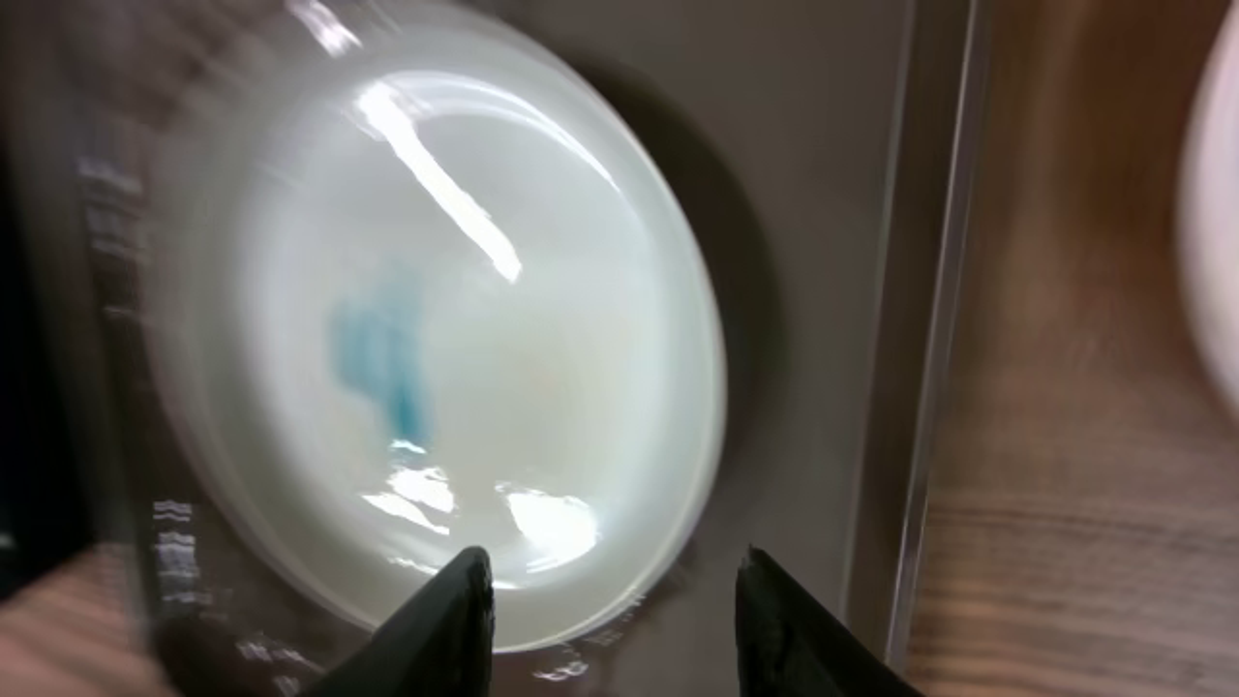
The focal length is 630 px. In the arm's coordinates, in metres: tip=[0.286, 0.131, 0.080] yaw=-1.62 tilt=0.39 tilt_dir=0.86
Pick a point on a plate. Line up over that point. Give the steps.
Plate: pixel (436, 339)
Spot straight below the gripper: (711, 414)
Gap right in the image ≈ -0.090 m
Gap up in the image ≈ 0.016 m
Image right, in the arm's axes = (cos(yaw), sin(yaw)) = (cos(-1.62), sin(-1.62)) = (-0.049, -0.999)
Image up, in the arm's axes = (-sin(yaw), cos(yaw)) = (0.999, -0.049)
Move = gap right × image right + gap up × image up = -0.090 × (-0.049, -0.999) + 0.016 × (0.999, -0.049) = (0.020, 0.089) m
Goal = tip + move = (0.286, 0.131) + (0.020, 0.089) = (0.306, 0.220) m
Distance to move = √(0.020² + 0.089²) = 0.091 m
Already lined up (within 0.02 m)? 0.091 ≥ 0.02, so no
